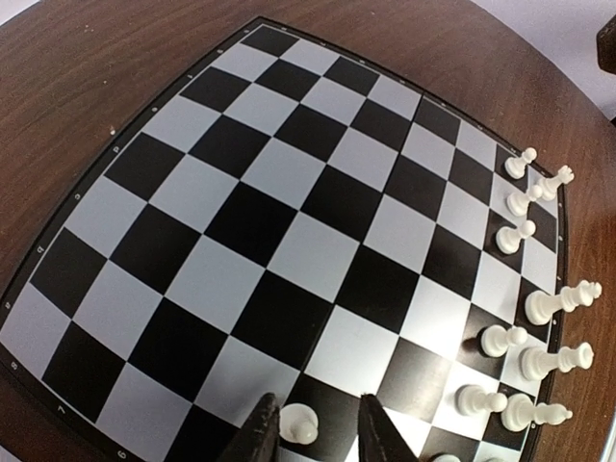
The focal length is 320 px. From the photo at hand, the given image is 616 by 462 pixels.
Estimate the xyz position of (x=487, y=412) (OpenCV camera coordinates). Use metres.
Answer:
(0.083, 0.084, 0.128)

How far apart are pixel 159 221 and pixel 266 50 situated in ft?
0.45

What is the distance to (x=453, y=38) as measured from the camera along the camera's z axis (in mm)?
288

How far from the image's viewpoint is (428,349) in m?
0.14

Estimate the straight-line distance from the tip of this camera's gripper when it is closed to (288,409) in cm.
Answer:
2.7

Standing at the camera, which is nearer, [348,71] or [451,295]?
[451,295]

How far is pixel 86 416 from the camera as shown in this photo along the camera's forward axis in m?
0.10

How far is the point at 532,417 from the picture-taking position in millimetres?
114

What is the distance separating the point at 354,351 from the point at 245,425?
6.6cm

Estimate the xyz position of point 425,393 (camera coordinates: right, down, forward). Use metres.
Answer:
(0.048, 0.067, 0.127)

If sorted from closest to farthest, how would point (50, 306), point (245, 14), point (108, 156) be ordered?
point (50, 306)
point (108, 156)
point (245, 14)

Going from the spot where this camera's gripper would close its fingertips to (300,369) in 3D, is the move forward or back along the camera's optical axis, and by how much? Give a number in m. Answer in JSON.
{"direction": "forward", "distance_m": 0.029}

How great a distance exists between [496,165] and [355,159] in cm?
10.5

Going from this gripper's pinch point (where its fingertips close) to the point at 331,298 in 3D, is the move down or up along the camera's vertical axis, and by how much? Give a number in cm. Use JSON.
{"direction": "up", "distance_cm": 2.8}

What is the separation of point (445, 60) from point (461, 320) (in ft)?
0.81

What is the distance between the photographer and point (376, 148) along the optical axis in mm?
173

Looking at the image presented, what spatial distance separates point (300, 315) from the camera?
130mm

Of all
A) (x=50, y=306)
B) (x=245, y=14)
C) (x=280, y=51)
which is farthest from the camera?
(x=245, y=14)

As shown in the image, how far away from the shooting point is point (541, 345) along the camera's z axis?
14.8 cm

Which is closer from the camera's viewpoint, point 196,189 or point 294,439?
point 294,439

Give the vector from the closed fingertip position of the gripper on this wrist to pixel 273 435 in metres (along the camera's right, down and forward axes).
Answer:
(-0.014, 0.004, -0.011)

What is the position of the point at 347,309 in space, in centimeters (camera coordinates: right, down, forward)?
(1.3, 2.9, 13.5)

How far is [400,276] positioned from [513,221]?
9.4 centimetres

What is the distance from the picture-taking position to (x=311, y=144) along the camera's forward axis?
0.540 ft

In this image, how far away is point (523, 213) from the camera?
176 millimetres

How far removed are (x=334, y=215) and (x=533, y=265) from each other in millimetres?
128
